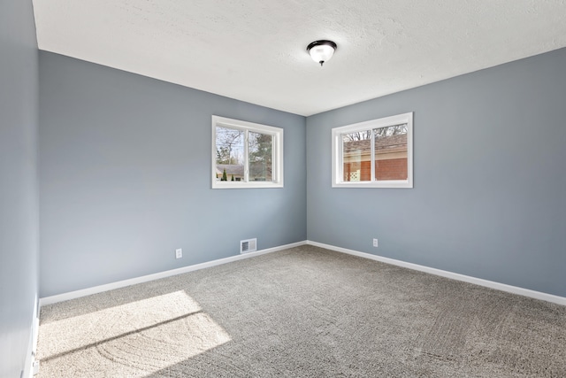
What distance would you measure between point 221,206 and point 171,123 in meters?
1.34

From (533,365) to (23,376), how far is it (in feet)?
9.93

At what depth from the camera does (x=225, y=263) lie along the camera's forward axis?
404 centimetres

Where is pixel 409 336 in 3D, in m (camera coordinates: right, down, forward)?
(0.99, 1.15, 2.12)

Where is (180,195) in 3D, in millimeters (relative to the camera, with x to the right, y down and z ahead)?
(-1354, 82, 3607)

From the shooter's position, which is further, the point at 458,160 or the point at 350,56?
the point at 458,160

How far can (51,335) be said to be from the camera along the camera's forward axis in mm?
2143

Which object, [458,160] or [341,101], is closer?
[458,160]

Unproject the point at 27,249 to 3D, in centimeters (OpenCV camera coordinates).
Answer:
(-160, 38, 171)

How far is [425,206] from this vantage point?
367cm

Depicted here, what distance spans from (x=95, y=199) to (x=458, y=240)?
4.26 m

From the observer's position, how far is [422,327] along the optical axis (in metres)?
2.26

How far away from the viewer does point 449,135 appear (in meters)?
3.43

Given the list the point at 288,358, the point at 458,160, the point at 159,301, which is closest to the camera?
the point at 288,358

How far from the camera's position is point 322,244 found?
5.05 meters

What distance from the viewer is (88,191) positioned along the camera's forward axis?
290 centimetres

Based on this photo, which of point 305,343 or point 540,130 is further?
point 540,130

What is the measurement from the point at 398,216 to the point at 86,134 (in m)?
4.04

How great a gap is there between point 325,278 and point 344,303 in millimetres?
709

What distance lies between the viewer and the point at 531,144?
2.84 meters

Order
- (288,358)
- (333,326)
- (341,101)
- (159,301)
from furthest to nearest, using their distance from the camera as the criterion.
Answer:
(341,101) → (159,301) → (333,326) → (288,358)

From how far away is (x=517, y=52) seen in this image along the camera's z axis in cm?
276

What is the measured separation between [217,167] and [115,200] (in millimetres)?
1449
